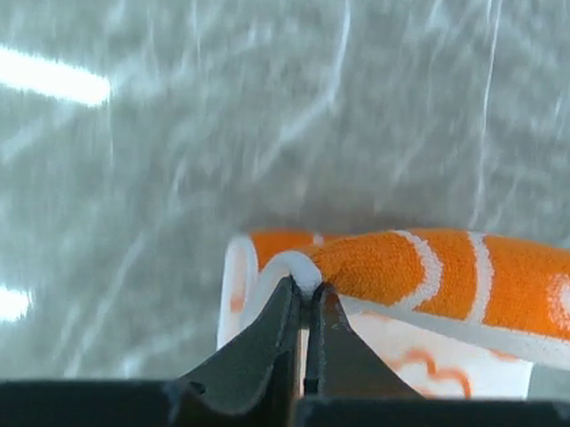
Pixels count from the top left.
3D dist the spot at [284, 4] to the spot at [209, 15]	4.3 cm
more remote of the spot at [319, 304] and the spot at [382, 95]	The spot at [382, 95]
lens-to-spot at [322, 210] distance	32.8 cm
the spot at [319, 304] / the spot at [382, 95] distance	23.2 cm
camera range to the spot at [209, 15]	29.2 cm
measured depth of the spot at [284, 4]	30.2 cm
the spot at [64, 198] range from camera	28.6 cm
